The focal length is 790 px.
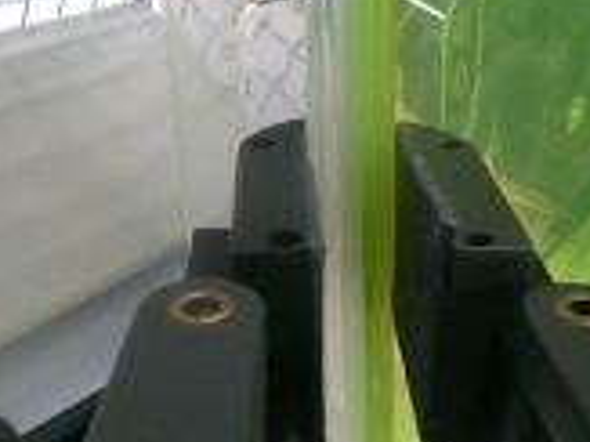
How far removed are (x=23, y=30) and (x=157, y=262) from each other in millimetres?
156

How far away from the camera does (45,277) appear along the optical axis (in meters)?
0.334

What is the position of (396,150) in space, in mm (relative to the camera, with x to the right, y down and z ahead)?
(13, -9, 103)

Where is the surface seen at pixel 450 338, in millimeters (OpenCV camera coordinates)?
(16, 12, 83)

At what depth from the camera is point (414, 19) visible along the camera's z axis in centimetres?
16.3

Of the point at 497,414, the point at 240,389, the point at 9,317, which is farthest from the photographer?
the point at 9,317

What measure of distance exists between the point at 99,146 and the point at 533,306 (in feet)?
1.134

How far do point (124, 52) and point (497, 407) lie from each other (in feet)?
1.332

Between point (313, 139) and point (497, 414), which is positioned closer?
point (497, 414)

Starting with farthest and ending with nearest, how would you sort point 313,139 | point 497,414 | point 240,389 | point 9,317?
1. point 9,317
2. point 313,139
3. point 497,414
4. point 240,389

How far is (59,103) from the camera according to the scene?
0.403 m

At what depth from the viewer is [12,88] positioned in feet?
1.294

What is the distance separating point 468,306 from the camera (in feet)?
0.267

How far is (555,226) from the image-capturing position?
0.701 ft

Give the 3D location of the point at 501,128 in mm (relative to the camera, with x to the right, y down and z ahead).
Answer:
(50, -22, 190)

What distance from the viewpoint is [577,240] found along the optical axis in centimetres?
21.5

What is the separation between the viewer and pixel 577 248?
218mm

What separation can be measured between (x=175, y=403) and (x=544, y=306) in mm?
37

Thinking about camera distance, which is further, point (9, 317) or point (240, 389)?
point (9, 317)

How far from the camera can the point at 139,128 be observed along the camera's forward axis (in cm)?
41.7

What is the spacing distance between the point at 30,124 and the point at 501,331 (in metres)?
0.344

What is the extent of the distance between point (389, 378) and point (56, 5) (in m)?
0.400
